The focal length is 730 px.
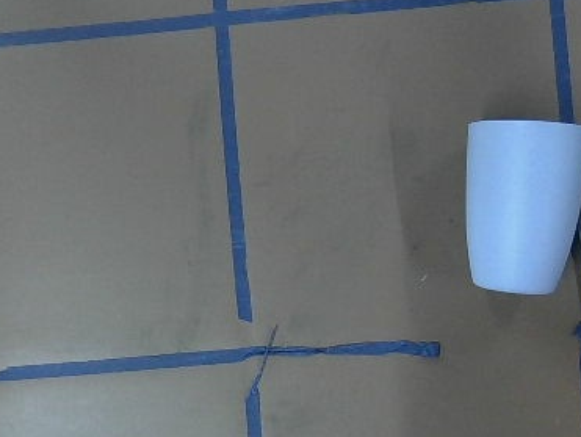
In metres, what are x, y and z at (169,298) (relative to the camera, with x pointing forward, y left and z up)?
(0.517, 0.086, -0.057)

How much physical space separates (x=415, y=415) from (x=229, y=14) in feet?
1.028

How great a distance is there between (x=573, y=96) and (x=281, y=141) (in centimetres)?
20.9

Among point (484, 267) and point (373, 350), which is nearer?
point (484, 267)

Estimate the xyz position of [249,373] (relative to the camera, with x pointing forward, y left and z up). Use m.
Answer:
(0.512, 0.029, -0.110)

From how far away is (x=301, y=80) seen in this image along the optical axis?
522mm

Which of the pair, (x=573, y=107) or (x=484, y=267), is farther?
(x=573, y=107)

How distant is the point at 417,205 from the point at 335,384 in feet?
0.457

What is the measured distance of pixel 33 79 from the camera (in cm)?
52.9

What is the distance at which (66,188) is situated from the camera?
1.720 ft

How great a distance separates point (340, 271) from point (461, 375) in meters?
0.113

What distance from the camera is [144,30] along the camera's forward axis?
52.8cm

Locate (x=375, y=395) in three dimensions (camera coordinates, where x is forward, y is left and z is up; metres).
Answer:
(0.508, -0.060, -0.126)

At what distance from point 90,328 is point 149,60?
7.70 inches

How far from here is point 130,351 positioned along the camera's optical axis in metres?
0.517

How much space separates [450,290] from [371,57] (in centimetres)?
17.4

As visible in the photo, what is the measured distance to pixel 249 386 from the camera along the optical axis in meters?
0.512

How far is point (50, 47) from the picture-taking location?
53.0cm

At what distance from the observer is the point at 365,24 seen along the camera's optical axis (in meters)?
0.523

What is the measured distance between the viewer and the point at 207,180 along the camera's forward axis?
0.521m
